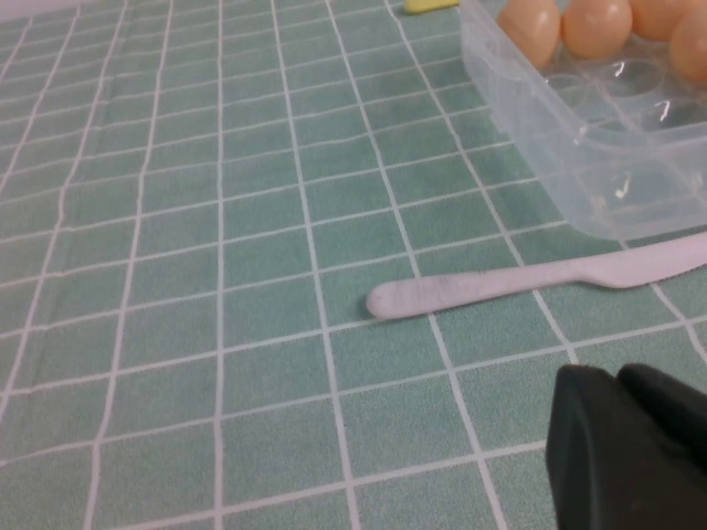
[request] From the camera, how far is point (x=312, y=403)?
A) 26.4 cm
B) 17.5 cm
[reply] A) 26.4 cm
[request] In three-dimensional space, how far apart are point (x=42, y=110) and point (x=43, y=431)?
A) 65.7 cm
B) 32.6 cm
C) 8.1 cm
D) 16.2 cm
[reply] B) 32.6 cm
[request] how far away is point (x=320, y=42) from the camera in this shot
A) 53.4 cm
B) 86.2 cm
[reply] A) 53.4 cm
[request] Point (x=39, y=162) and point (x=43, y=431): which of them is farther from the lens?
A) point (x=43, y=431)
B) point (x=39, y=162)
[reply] B) point (x=39, y=162)
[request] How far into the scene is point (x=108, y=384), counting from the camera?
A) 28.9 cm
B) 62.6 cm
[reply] A) 28.9 cm
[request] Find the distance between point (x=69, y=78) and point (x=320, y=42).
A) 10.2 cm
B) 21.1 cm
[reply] B) 21.1 cm
